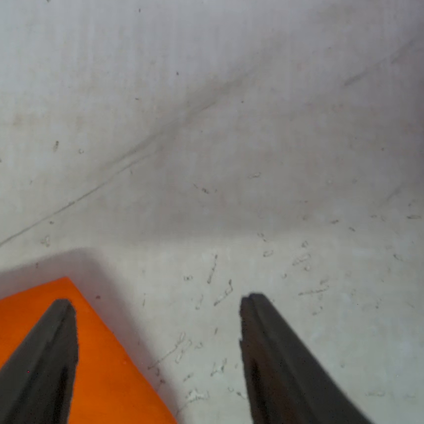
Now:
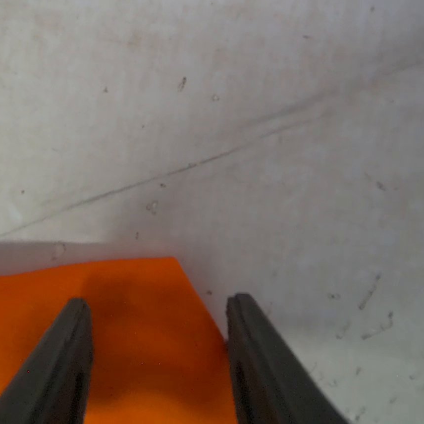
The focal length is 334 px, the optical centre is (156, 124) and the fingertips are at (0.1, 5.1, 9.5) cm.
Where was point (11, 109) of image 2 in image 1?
out of view
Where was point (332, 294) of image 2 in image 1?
[187, 277]
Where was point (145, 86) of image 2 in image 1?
[29, 153]
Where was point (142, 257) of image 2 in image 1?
[44, 282]
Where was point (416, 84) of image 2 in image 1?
[215, 117]
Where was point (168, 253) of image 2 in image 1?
[62, 274]
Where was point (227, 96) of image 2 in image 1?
[89, 148]
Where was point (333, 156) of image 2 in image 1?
[169, 177]
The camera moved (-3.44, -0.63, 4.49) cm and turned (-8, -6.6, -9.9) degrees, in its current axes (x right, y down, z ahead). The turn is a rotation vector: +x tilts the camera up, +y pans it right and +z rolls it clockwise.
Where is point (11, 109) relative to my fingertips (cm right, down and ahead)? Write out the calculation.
Match in image 1: out of view, so can't triangulate
Depth by eye ≈ 10.7 cm
Right of the camera = (x - centre x) × depth / focal length = (11 - 156) × 10.7 / 334 = -4.6 cm
Down from the camera = (y - centre y) × depth / focal length = (109 - 124) × 10.7 / 334 = -0.5 cm
From the fingertips = (right, down, depth) - fingertips = (-4.6, -0.5, 10.7) - (0.1, 5.1, 9.5) = (-4.7, -5.6, 1.2) cm
Between the fingers? no
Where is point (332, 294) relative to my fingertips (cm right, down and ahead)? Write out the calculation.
Match in image 1: (187, 277)
Lens distortion: small
Corrected for the turn = (187, 277) rotated by (8, 6.6, 9.9) degrees = (202, 231)
Parallax in x = 202 - 332 = -130 px
Pixels from centre = 202 - 156 = 46 px
Depth = (focal length × move right - pixels from centre × move ahead) / parallax = (334 × (-3.44) - 46 × 4.49) / (-130) = (-1148.96 - 206.54) / (-130) = -1355.5 / (-130) = 10.4 cm
Right of the camera ≈ 5.5 cm
Down from the camera ≈ 5.0 cm
From the fingertips = (right, down, depth) - fingertips = (5.5, 5.0, 10.4) - (0.1, 5.1, 9.5) = (5.4, -0.1, 0.9) cm
Between the fingers? no
